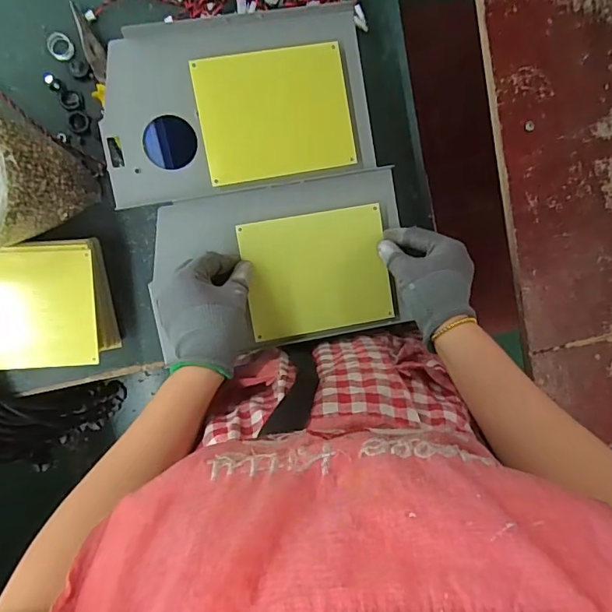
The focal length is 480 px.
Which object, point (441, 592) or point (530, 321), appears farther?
point (530, 321)

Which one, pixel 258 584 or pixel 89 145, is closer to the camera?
pixel 258 584

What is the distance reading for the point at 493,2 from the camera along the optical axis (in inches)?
20.52

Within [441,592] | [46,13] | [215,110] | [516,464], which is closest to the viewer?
[441,592]

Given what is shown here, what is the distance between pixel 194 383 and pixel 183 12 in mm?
429

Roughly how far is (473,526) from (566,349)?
469 mm

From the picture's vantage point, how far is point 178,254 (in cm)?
49.4

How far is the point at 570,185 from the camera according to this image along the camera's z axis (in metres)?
0.558

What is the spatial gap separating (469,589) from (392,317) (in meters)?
0.368

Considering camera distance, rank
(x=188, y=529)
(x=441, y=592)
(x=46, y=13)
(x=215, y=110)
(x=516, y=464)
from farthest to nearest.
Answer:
(x=46, y=13), (x=215, y=110), (x=516, y=464), (x=188, y=529), (x=441, y=592)

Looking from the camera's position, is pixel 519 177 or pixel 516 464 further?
pixel 519 177

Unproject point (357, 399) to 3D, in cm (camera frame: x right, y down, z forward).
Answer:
(4.1, 7.5, 38.4)

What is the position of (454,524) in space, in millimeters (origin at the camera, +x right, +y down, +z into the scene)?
(57, 84, 185)

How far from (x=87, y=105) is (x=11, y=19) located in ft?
0.400

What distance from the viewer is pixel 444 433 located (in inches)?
10.21

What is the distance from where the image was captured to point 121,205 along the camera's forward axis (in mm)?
485

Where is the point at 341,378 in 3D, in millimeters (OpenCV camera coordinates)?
(30, 63, 412)

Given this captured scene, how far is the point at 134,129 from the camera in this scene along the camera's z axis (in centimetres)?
48.0

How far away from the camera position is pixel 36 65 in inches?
21.48

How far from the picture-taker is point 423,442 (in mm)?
235

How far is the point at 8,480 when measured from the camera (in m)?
0.777

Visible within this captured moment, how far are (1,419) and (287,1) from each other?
0.593m

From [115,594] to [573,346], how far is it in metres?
0.563
